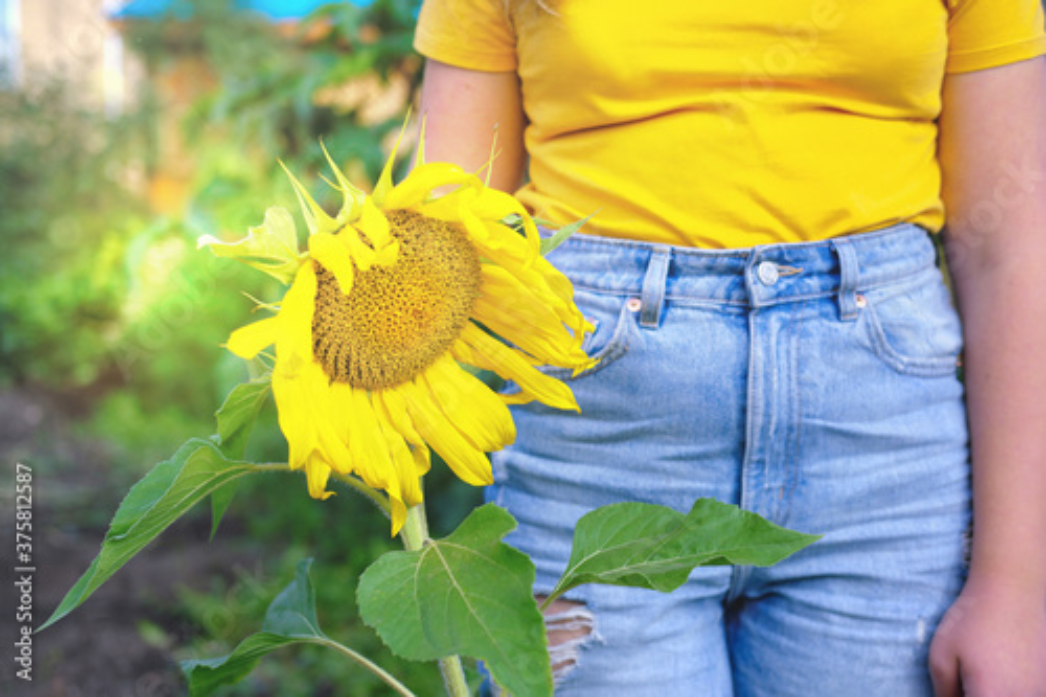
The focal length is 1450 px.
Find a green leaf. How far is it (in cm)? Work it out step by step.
Location: (670, 545)
Edges: (572, 553), (819, 536)
Size in pixels = sqrt((819 - 572)^2 + (553 - 536)^2) = 248 px
Physical size: about 16.3 cm
Depth = focal length * physical size / size in pixels = 1450 * 16.3 / 248 = 95.3 cm
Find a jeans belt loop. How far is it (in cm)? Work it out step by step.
Location: (655, 287)
Edges: (647, 327), (662, 245)
Size in pixels = sqrt((662 - 647)^2 + (327 - 245)^2) = 83 px
Physical size: about 7.0 cm
Depth = focal length * physical size / size in pixels = 1450 * 7.0 / 83 = 122.3 cm
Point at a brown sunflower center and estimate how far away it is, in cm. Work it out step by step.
Location: (398, 306)
Edges: (327, 375), (467, 237)
Size in pixels = sqrt((467 - 327)^2 + (375 - 237)^2) = 197 px
Physical size: about 12.4 cm
Depth = focal length * physical size / size in pixels = 1450 * 12.4 / 197 = 91.3 cm
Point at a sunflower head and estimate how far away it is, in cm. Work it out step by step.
Location: (406, 327)
Edges: (298, 465), (511, 197)
Size in pixels = sqrt((511 - 298)^2 + (465 - 197)^2) = 342 px
Physical size: about 21.5 cm
Depth = focal length * physical size / size in pixels = 1450 * 21.5 / 342 = 91.2 cm
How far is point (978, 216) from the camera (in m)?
1.298
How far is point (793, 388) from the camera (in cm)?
121.7
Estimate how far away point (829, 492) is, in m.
1.242
